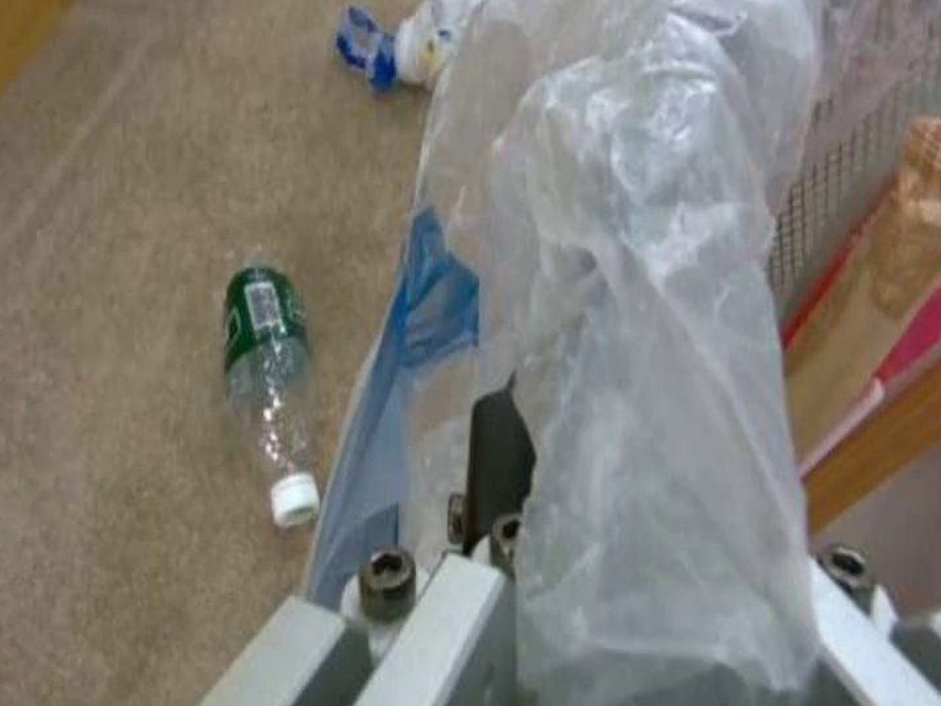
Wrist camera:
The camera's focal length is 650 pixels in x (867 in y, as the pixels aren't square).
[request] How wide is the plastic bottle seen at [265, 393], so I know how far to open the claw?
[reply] about 5.5 cm
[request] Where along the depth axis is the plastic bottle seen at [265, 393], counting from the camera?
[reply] about 43.4 cm
